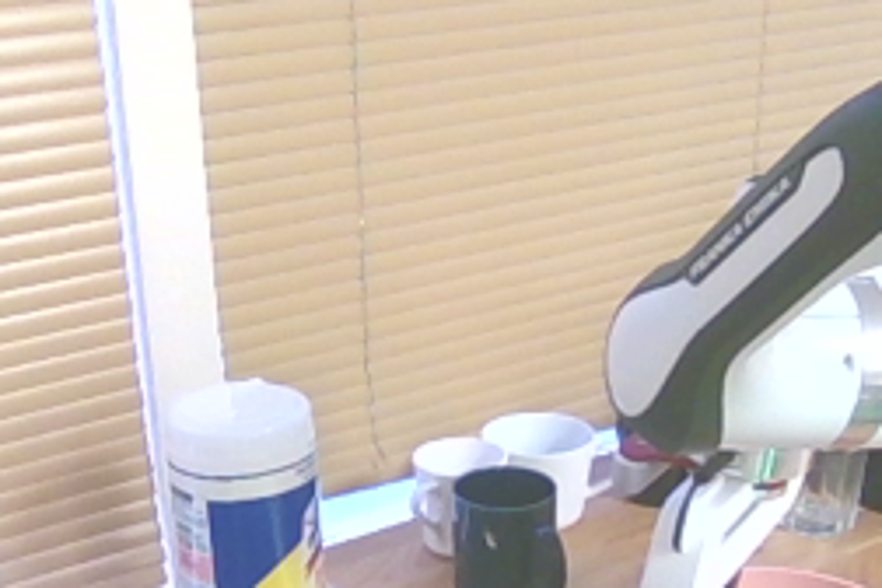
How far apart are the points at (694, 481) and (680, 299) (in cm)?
15.1
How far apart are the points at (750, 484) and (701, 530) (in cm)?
6.4
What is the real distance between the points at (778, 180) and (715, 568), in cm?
29.3
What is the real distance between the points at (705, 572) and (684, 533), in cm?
3.0
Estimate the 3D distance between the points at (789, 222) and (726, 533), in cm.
28.1
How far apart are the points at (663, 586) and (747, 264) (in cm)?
24.9
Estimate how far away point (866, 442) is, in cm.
73.4
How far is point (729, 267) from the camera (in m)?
0.648
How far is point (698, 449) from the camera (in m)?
0.726
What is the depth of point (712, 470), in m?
0.815
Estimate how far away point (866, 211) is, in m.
0.567
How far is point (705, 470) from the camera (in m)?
0.810
